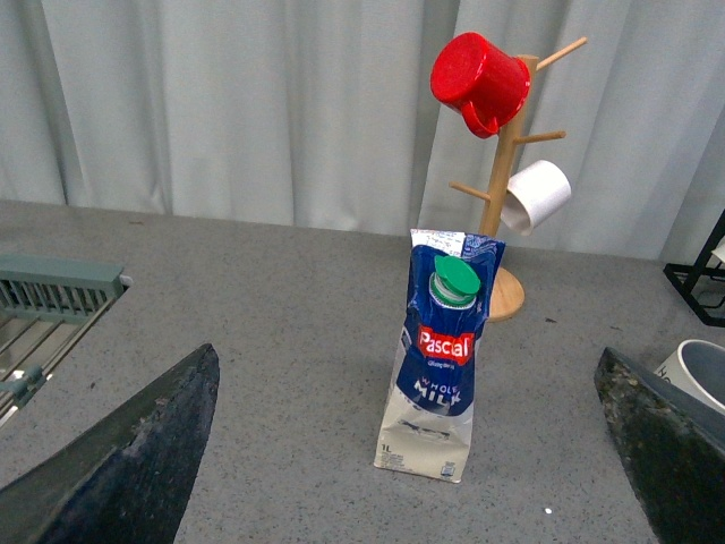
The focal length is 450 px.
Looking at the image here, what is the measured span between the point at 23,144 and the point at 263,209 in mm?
385

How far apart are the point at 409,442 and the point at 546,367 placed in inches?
8.70

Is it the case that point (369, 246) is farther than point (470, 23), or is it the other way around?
point (369, 246)

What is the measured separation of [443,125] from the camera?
60.3 cm

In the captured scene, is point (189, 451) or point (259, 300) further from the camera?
point (259, 300)

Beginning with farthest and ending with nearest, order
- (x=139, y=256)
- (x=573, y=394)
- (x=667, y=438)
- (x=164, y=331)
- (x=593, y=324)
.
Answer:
1. (x=139, y=256)
2. (x=593, y=324)
3. (x=164, y=331)
4. (x=573, y=394)
5. (x=667, y=438)

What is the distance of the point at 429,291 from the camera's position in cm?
28.8

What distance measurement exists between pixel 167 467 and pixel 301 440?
34.2cm

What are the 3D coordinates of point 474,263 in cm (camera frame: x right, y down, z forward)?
(7.5, -1.0, 30.2)

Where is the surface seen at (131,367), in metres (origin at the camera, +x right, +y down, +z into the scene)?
(-0.236, 0.091, 0.462)

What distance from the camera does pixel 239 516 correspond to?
34.1 centimetres

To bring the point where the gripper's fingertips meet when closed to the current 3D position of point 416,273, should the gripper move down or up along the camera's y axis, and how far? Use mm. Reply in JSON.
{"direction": "up", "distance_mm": 22}

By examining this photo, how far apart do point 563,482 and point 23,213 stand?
0.842m

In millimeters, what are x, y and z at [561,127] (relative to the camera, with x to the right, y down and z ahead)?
(264, -201, 596)

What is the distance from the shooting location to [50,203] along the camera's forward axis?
2.482 ft

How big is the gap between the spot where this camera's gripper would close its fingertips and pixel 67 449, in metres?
0.065

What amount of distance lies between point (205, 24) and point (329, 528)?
59.8 cm

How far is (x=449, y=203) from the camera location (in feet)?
2.212

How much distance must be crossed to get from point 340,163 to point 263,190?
13.2 cm

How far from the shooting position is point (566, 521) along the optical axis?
35.3 cm

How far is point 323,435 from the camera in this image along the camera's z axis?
0.407 m

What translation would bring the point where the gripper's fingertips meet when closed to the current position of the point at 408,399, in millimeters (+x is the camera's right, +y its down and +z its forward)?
(22, 65, 210)

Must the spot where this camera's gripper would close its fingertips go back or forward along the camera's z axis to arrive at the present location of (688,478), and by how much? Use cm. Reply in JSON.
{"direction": "back", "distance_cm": 2.7}

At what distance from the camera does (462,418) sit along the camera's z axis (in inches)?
12.41

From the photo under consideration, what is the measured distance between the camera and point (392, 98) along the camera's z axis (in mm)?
602

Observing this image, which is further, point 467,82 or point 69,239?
point 69,239

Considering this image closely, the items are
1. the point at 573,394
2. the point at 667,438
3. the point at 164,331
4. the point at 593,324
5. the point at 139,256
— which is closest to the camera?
the point at 667,438
